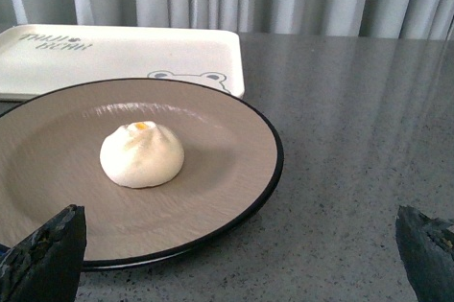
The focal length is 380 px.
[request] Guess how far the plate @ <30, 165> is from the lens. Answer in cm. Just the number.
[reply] 27.8
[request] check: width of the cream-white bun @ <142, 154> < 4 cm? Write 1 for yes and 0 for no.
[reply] 0
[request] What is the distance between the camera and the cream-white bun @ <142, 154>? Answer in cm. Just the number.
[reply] 25.5
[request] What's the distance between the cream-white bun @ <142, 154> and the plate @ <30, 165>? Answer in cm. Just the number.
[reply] 9.0
